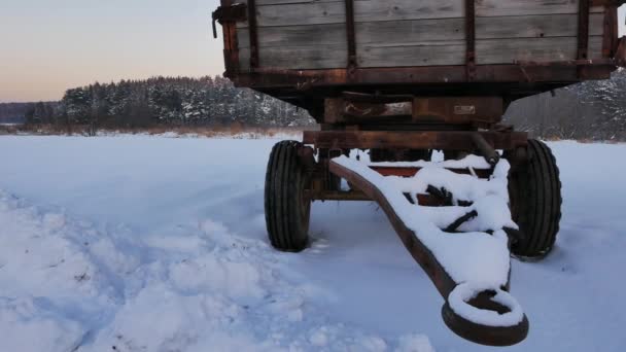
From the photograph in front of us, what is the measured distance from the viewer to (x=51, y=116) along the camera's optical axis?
3056 inches

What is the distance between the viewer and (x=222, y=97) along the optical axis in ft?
251

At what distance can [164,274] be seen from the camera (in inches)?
112

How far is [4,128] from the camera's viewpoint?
4097cm

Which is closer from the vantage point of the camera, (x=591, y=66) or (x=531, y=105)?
(x=591, y=66)

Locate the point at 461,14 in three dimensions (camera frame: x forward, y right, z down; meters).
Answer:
(2.78, 1.00, -1.08)

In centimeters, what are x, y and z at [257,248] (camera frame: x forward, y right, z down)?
(356, -47, 62)

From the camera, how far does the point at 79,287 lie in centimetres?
256

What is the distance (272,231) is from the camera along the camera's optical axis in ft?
11.3

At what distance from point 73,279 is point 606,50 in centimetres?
373

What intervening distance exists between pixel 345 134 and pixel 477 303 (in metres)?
1.84

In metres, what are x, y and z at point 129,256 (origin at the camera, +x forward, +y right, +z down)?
(3.10, -1.38, 0.61)

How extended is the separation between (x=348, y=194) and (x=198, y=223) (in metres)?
1.69

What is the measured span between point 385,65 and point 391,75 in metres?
0.09

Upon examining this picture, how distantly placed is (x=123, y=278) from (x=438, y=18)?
2.78 metres

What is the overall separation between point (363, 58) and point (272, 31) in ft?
2.36

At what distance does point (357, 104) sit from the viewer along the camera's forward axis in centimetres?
308

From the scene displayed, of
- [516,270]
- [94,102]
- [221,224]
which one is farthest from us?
[94,102]

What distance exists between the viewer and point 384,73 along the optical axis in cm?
293

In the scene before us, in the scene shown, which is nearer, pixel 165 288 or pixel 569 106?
pixel 165 288

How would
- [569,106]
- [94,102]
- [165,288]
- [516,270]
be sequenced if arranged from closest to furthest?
[165,288] < [516,270] < [569,106] < [94,102]

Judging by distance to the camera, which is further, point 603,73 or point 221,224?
point 221,224

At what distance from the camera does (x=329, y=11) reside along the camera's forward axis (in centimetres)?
295
